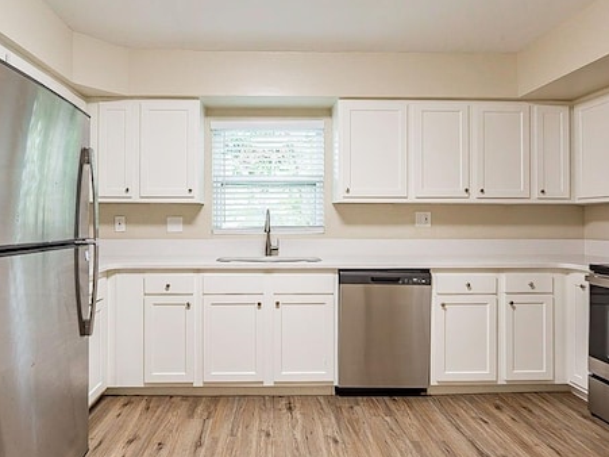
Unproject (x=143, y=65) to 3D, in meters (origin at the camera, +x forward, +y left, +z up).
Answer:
(3.20, 1.18, 1.19)

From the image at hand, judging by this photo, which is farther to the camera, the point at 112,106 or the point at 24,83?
the point at 112,106

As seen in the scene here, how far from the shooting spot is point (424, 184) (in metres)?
3.45

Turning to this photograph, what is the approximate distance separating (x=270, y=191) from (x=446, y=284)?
1528 mm

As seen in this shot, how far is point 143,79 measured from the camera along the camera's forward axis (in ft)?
10.5

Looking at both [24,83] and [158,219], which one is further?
[158,219]

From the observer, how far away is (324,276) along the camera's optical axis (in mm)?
3129

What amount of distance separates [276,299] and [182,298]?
0.63 metres

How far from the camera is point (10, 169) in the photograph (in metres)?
1.41

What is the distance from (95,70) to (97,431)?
90.8 inches

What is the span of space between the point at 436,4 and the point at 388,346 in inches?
84.8

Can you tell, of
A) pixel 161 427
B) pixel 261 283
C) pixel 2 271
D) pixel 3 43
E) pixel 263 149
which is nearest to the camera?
pixel 2 271

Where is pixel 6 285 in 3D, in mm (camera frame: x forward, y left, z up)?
(1417, 962, -184)

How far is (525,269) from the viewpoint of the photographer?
3229mm

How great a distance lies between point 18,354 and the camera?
59.2 inches

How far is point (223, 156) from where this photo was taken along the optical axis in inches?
145

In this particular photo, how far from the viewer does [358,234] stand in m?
3.72

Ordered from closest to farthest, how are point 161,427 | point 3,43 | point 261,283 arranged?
point 3,43 < point 161,427 < point 261,283

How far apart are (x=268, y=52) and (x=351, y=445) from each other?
261 centimetres

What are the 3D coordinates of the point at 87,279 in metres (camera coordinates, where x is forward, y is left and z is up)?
(2.04, 1.00, -0.23)

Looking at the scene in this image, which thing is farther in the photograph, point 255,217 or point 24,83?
point 255,217

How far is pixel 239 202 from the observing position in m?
3.71

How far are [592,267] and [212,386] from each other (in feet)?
8.31
